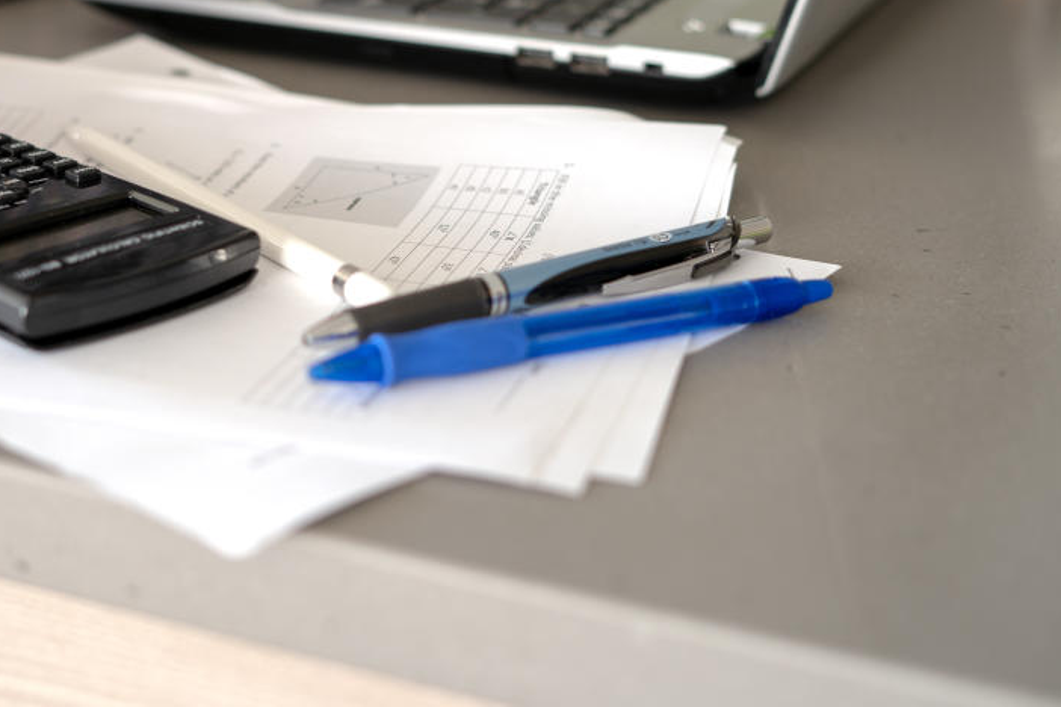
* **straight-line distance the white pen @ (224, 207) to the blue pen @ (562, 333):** 11.6 cm
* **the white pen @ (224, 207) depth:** 57.1 cm
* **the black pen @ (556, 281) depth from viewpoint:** 52.1 cm
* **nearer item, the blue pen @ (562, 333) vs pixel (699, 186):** the blue pen @ (562, 333)
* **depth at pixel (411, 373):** 48.8 cm
